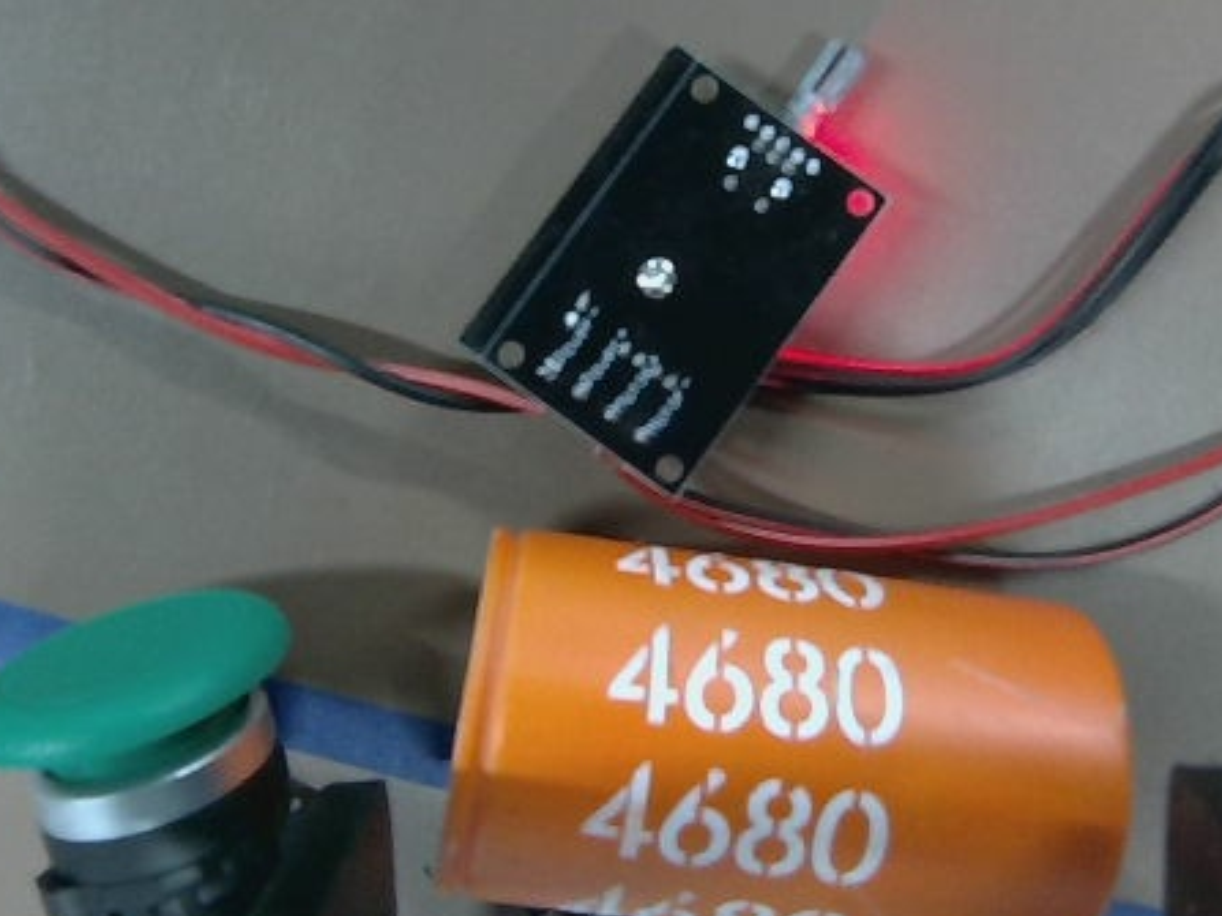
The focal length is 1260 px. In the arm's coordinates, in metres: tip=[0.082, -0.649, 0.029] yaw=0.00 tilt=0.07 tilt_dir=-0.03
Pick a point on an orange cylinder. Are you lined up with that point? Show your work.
Orange cylinder: pixel (706, 739)
Going straight down, the gripper lands at: (767, 803)
Gap right in the image ≈ -0.009 m
Gap up in the image ≈ 0.015 m
Image right, in the arm's axes = (cos(yaw), sin(yaw)) = (cos(0.00), sin(0.00)) = (1.000, 0.000)
Image up, in the arm's axes = (-sin(yaw), cos(yaw)) = (0.000, 1.000)
Move = gap right × image right + gap up × image up = -0.009 × (1.000, 0.000) + 0.015 × (0.000, 1.000) = (-0.009, 0.015) m
Goal = tip + move = (0.082, -0.649) + (-0.009, 0.015) = (0.073, -0.634) m
Length of the move = √((-0.009)² + 0.015²) = 0.017 m
Lined up (within 0.02 m)? 0.017 < 0.02, so yes
